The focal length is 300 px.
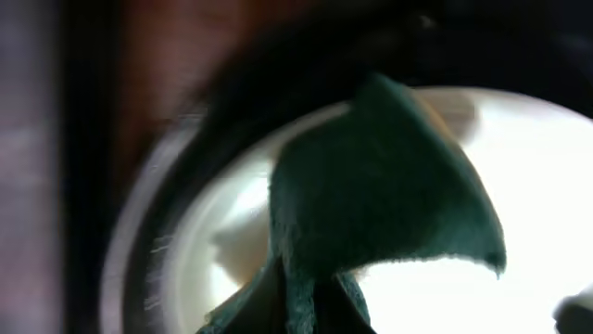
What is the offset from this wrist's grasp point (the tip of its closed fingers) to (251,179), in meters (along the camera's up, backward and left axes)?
(0.030, -0.008, 0.015)

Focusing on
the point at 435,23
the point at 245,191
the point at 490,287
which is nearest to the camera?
the point at 435,23

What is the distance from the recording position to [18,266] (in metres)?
0.135

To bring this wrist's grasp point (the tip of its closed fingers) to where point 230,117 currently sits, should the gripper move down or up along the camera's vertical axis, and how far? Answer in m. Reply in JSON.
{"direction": "up", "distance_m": 0.051}

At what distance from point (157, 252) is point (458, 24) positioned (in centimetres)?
12.8

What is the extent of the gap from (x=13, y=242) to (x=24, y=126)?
0.058m

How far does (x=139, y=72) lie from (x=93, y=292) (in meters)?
0.109

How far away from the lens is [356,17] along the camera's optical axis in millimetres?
90

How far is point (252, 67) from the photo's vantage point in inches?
3.81

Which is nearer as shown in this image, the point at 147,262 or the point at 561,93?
the point at 561,93

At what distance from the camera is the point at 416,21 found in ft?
0.276

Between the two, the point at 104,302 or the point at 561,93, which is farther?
the point at 104,302

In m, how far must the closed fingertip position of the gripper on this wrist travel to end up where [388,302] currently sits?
0.057

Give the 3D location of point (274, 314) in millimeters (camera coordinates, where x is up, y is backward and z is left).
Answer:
(-31, -62, 5)

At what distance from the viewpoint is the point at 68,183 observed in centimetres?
11.6

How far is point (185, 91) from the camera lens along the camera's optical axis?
0.101 metres

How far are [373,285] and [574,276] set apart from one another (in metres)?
0.090

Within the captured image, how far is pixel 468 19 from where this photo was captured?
8.3 centimetres

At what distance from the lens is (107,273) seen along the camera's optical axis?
13.1cm

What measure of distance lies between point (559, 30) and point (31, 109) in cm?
17.2

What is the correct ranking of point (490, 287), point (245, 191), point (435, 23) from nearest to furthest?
1. point (435, 23)
2. point (245, 191)
3. point (490, 287)

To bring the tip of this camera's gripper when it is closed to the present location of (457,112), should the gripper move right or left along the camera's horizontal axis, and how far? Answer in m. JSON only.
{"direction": "right", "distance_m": 0.050}

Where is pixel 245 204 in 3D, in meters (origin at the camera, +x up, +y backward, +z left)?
(-0.013, -0.107, 0.019)

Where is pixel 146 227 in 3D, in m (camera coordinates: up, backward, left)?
(-0.023, -0.115, 0.058)

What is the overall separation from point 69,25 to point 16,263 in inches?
4.41

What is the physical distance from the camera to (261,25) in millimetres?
92
